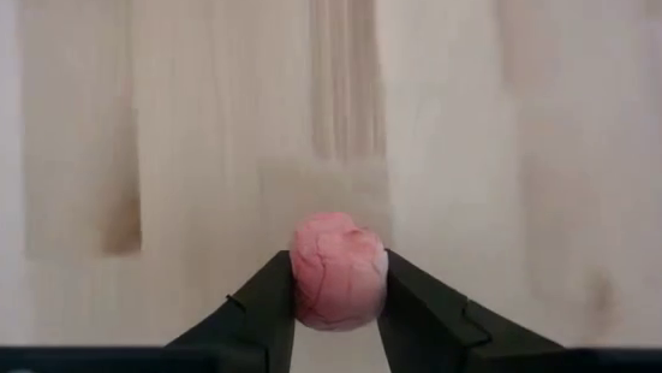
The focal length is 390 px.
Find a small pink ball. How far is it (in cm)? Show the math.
Pixel: (338, 255)
Edge pixels: (338, 213), (338, 330)
Size in the image = 330 - 213 = 117 px
True size ≈ 2.7 cm
Depth = focal length × true size / size in the image = 390 × 2.7 / 117 = 9.0 cm
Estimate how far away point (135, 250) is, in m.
0.141
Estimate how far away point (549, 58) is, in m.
0.137
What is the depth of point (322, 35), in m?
0.141
